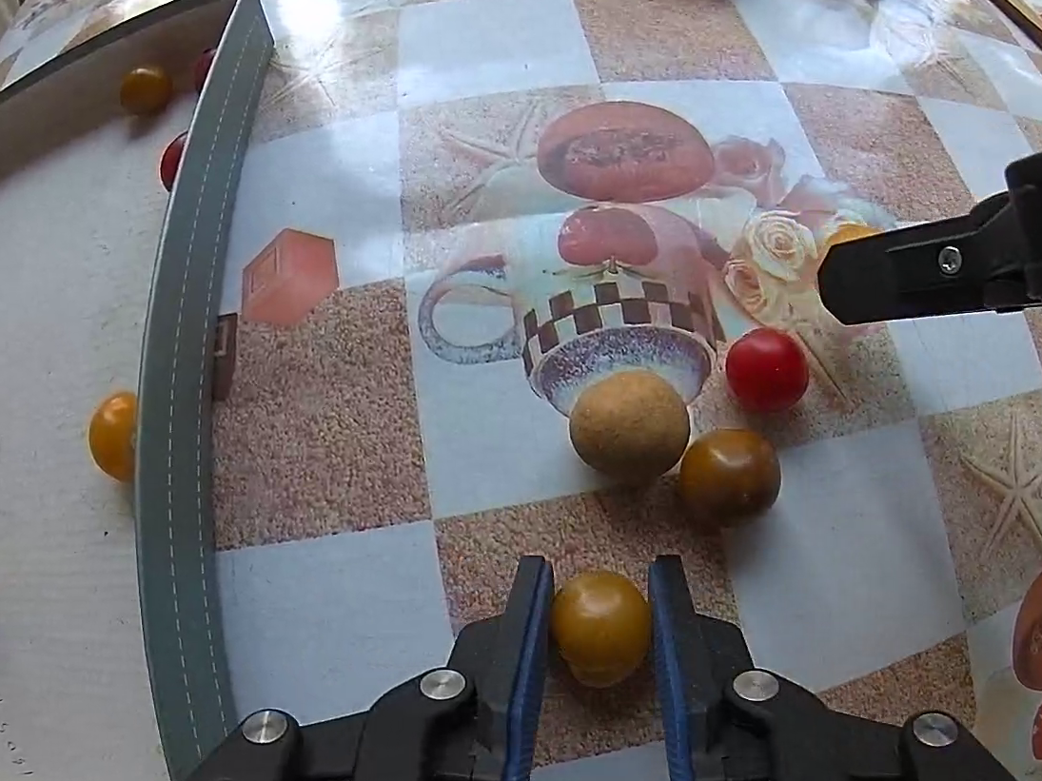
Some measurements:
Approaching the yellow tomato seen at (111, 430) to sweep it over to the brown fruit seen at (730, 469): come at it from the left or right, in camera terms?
left
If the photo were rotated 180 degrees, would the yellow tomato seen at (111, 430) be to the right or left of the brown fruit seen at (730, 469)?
right
